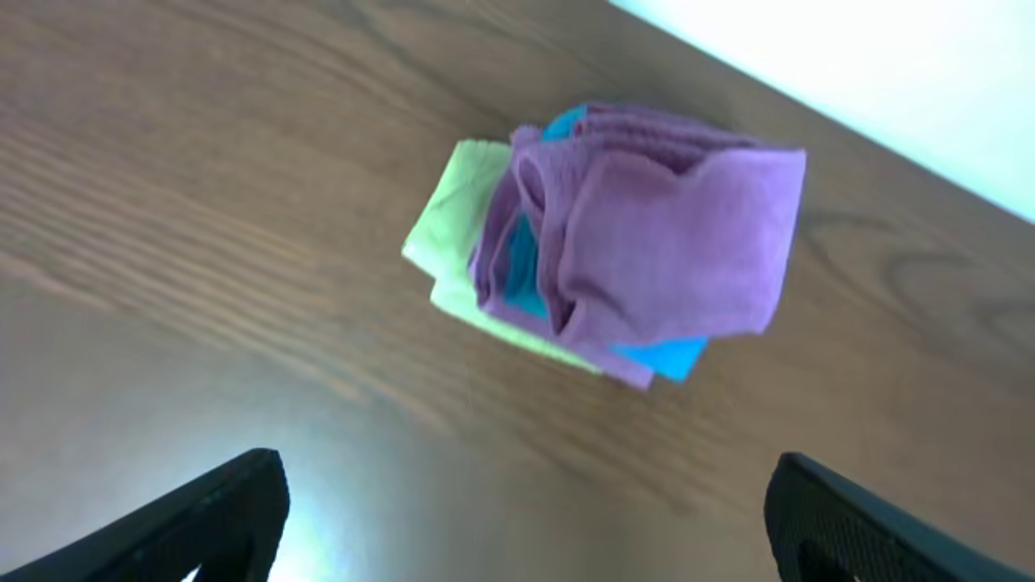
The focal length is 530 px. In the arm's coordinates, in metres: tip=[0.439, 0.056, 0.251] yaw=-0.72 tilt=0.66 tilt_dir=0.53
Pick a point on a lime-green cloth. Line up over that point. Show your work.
Lime-green cloth: at (447, 228)
Going straight down, the gripper lands at: (425, 405)
Offset right in the picture ~ 0.006 m
Offset up in the picture ~ 0.109 m
Picture right, in the arm's axes = (cos(yaw), sin(yaw)) = (cos(-0.72), sin(-0.72)) = (0.752, -0.659)
Picture up, in the arm's axes = (-sin(yaw), cos(yaw)) = (0.659, 0.752)
Move = offset right * picture right + offset up * picture up = 0.006 * (0.752, -0.659) + 0.109 * (0.659, 0.752) = (0.076, 0.078) m
Target = tip + move = (0.439, 0.056) + (0.076, 0.078) = (0.515, 0.134) m
Length of the move = sqrt(0.076**2 + 0.078**2) = 0.109 m
Lined up before moving (within 0.02 m)? 0.109 >= 0.02, so no
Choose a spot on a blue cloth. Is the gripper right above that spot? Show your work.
Blue cloth: at (670, 358)
Going straight down, the gripper lands at: (425, 405)
Offset right in the picture ~ 0.145 m
Offset up in the picture ~ 0.032 m
Picture right, in the arm's axes = (cos(yaw), sin(yaw)) = (cos(-0.72), sin(-0.72)) = (0.752, -0.659)
Picture up, in the arm's axes = (-sin(yaw), cos(yaw)) = (0.659, 0.752)
Move = offset right * picture right + offset up * picture up = 0.145 * (0.752, -0.659) + 0.032 * (0.659, 0.752) = (0.130, -0.071) m
Target = tip + move = (0.439, 0.056) + (0.130, -0.071) = (0.569, -0.015) m
Length of the move = sqrt(0.130**2 + (-0.071)**2) = 0.148 m
Lined up (within 0.02 m)? 0.148 >= 0.02, so no
